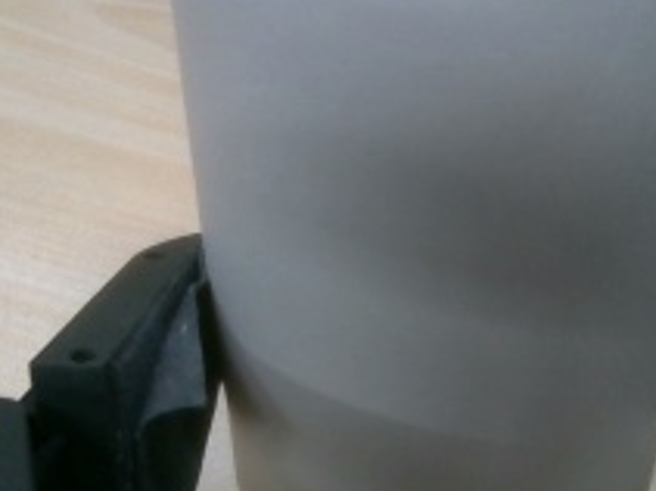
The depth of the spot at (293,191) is 2.4 inches.
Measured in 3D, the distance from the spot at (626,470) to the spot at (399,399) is 1.2 inches.
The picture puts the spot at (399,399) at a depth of 2.6 inches.
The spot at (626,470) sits 3.0 inches from the camera.
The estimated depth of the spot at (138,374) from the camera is 2.7 inches.
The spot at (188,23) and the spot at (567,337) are 1.8 inches apart.
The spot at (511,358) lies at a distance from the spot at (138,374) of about 1.4 inches.
